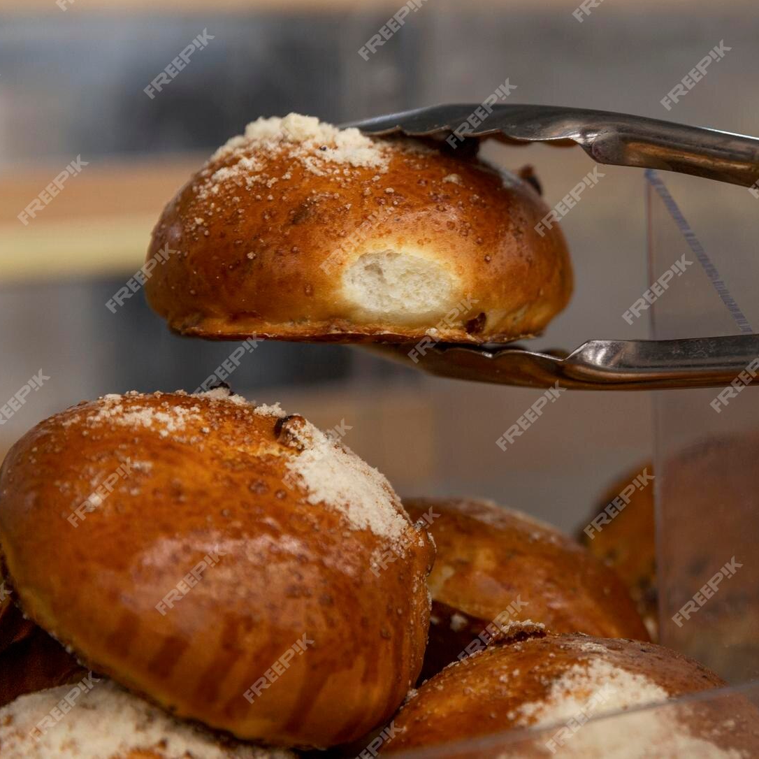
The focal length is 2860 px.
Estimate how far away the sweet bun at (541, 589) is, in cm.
63.8
